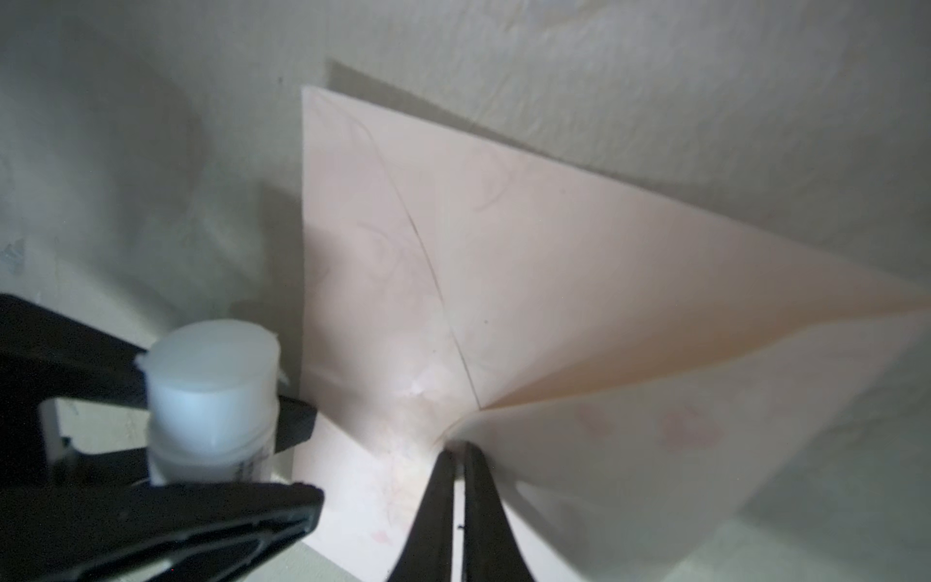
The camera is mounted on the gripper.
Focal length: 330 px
(1) Taking the white cylindrical barcode-labelled tube as the fixed target, in which direction, right or left, must the envelope travel within the frame?
Solution: left
(2) What's the vertical direction in the image for the gripper to approach the white cylindrical barcode-labelled tube?
Solution: up
(3) Considering only vertical motion in the image, which direction moves the gripper away from the envelope?
Solution: down
